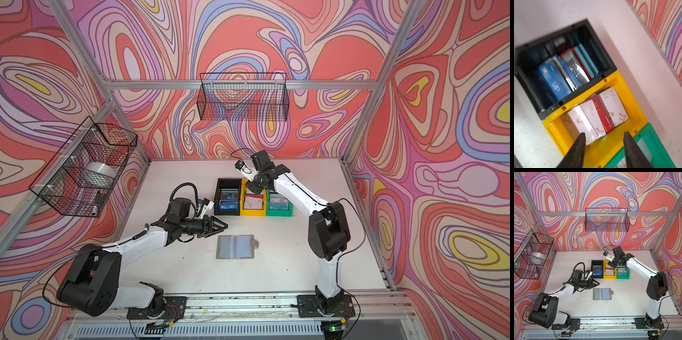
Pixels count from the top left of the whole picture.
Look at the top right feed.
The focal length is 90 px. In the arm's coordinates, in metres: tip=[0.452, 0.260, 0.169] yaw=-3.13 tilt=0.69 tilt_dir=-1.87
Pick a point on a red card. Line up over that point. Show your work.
Red card: pixel (603, 115)
Where the gripper would land: (590, 117)
Gap right in the picture ≈ 0.032 m
Gap up in the picture ≈ 0.004 m
Picture right, in the arm's axes = (cos(yaw), sin(yaw)) = (cos(-3.13), sin(-3.13)) = (-1.000, -0.012)
Picture up, in the arm's axes = (-sin(yaw), cos(yaw)) = (0.012, -1.000)
Move = gap right · picture right + gap up · picture up = 0.032 · (-1.000, -0.012) + 0.004 · (0.012, -1.000) = (-0.032, -0.004) m
New position = tip + move = (0.452, 0.260) + (-0.032, -0.004) = (0.420, 0.256) m
Distance to move = √((-0.032)² + (-0.004)²) = 0.032 m
Already lined up (within 0.02 m)? 0.032 ≥ 0.02, so no
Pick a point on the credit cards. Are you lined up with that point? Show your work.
Credit cards: pixel (613, 106)
Where the gripper would land: (590, 117)
Gap right in the picture ≈ 0.056 m
Gap up in the picture ≈ 0.023 m
Picture right, in the arm's axes = (cos(yaw), sin(yaw)) = (cos(-3.13), sin(-3.13)) = (-1.000, -0.012)
Picture up, in the arm's axes = (-sin(yaw), cos(yaw)) = (0.012, -1.000)
Move = gap right · picture right + gap up · picture up = 0.056 · (-1.000, -0.012) + 0.023 · (0.012, -1.000) = (-0.056, -0.024) m
New position = tip + move = (0.452, 0.260) + (-0.056, -0.024) = (0.396, 0.236) m
Distance to move = √((-0.056)² + (-0.024)²) = 0.061 m
Lined up (within 0.02 m)? 0.061 ≥ 0.02, so no
